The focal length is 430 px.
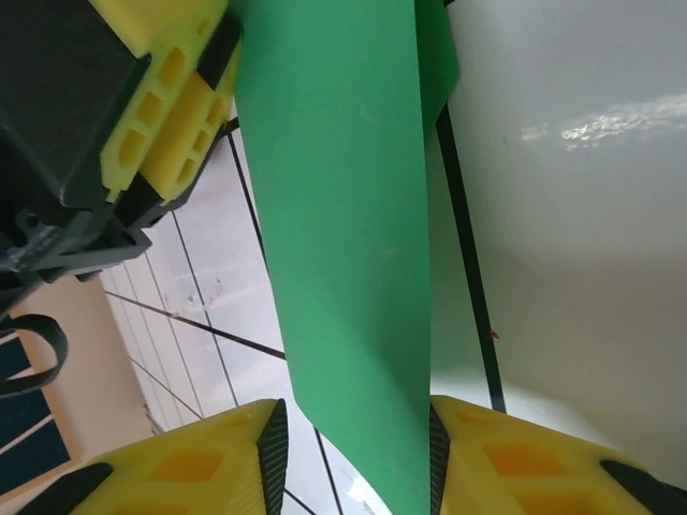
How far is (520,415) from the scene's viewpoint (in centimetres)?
10.0

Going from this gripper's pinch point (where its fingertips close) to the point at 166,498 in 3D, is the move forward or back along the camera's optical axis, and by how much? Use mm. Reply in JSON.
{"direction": "back", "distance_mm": 35}

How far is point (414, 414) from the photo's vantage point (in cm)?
10.2

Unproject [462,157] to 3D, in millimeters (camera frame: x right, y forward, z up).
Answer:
(25, 90, 22)

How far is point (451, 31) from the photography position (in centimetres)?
8.3

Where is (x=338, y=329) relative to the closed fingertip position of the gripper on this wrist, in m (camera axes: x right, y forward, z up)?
(-0.003, 0.033, 0.014)

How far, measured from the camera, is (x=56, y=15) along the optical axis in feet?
0.29

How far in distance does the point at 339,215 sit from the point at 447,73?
42mm

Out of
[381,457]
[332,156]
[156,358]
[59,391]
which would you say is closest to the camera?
[332,156]

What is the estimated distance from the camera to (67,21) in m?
0.09

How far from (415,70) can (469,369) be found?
0.07 m

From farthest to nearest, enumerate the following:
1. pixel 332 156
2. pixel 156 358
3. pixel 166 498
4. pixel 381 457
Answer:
pixel 156 358, pixel 381 457, pixel 332 156, pixel 166 498

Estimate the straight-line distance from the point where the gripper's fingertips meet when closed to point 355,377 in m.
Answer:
0.03

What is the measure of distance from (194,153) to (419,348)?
0.340ft

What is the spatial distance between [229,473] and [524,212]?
0.229ft

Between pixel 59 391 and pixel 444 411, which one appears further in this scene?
pixel 59 391

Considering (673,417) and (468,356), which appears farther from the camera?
(468,356)

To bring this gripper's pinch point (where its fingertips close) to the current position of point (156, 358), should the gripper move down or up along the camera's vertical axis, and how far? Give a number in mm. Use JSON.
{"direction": "down", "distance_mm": 68}

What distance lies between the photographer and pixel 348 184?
0.336ft

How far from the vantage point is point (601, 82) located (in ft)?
0.22

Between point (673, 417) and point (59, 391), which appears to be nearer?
point (673, 417)

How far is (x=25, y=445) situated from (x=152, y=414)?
16.0cm

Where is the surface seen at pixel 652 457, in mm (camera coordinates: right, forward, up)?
(59, 80, -37)

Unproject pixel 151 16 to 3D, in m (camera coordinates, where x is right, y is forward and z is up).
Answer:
(-0.041, 0.091, 0.053)

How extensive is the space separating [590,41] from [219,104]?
116 millimetres

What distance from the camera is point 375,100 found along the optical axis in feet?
0.29

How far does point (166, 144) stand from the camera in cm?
13.8
